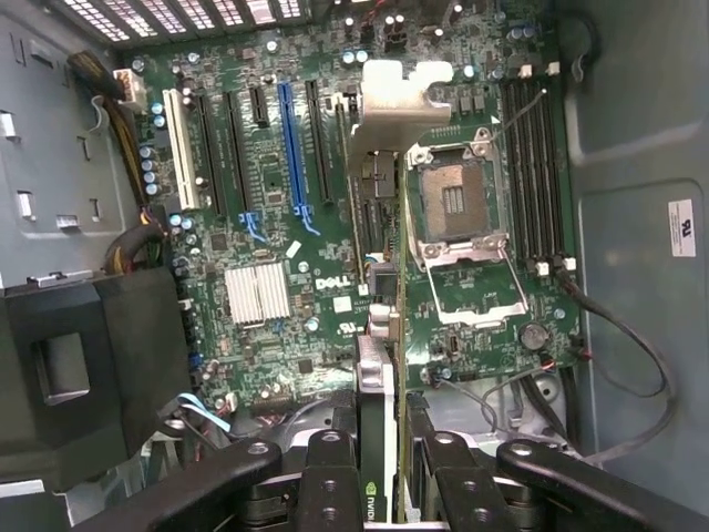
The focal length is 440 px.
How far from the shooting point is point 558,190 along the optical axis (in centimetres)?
33.1

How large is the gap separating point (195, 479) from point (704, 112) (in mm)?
263

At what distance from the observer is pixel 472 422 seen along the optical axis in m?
0.365

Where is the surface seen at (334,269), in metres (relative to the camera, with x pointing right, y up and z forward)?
(-0.015, 0.001, 0.337)

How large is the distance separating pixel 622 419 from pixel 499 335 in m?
0.101

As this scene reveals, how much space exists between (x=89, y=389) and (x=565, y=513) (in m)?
0.216

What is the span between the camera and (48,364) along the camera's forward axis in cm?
20.8

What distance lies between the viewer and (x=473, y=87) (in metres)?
0.325

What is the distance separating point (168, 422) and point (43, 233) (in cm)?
14.1

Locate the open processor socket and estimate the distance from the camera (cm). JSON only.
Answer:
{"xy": [461, 205], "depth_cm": 33.2}

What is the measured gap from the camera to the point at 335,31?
1.051 feet

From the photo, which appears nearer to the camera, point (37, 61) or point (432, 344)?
point (37, 61)

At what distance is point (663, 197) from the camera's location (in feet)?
0.794

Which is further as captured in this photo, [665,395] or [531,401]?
[531,401]

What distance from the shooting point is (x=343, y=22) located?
31.9cm

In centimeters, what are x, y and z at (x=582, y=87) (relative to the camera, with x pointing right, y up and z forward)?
(16.3, 13.2, 30.8)

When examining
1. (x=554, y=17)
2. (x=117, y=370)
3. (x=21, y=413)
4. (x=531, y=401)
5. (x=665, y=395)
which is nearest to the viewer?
(x=21, y=413)

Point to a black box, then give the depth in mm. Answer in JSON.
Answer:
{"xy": [79, 366], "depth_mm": 214}

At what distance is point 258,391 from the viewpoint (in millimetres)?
345

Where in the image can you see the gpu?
(377,333)
